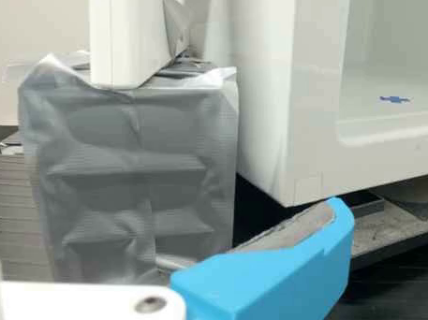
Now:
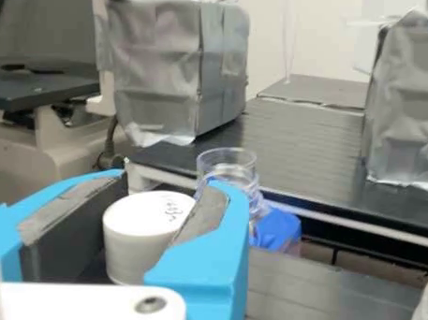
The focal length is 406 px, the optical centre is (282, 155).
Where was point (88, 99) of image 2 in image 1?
out of view
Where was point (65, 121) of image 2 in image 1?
out of view
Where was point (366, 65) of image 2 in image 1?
hidden
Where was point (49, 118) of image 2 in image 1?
out of view
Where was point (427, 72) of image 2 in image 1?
[100, 147]
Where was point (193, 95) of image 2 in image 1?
out of view
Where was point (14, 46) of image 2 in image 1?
out of view
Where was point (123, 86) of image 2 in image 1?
out of view
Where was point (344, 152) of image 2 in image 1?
hidden
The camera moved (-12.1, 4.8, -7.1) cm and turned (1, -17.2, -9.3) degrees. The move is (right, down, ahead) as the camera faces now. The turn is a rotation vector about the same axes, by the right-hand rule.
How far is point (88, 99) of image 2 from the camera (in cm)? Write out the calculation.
Match in image 1: out of view, so can't triangulate
Depth by eye: about 42.0 cm
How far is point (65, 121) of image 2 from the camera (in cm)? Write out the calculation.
Match in image 1: out of view, so can't triangulate
Depth by eye: about 46.7 cm
